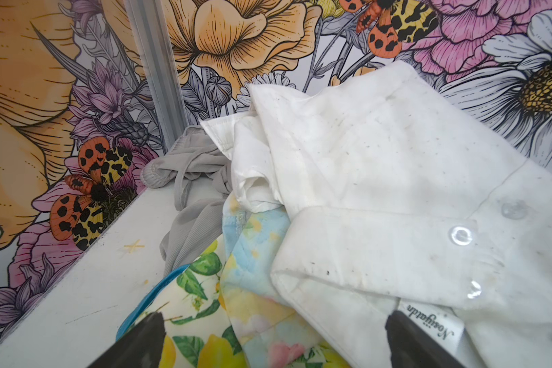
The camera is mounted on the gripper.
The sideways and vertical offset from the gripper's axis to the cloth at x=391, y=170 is 84 mm right and 30 mm up.
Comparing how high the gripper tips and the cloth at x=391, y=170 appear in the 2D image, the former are lower.
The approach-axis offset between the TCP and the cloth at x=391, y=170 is 92 mm.
